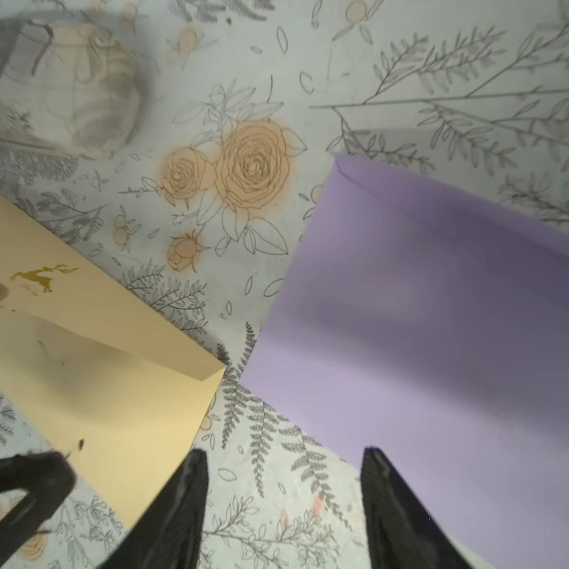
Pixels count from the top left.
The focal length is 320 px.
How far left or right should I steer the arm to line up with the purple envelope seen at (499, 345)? Right: 8.1 centimeters.
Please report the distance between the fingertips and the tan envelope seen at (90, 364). 15.4 centimeters.
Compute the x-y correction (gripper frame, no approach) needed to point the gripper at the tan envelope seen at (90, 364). Left: 11.9 centimeters, then down: 3.9 centimeters.
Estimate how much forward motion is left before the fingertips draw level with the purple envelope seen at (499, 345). 3.7 centimeters.
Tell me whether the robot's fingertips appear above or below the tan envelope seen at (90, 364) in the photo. Below.
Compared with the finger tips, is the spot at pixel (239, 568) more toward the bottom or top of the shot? Bottom.
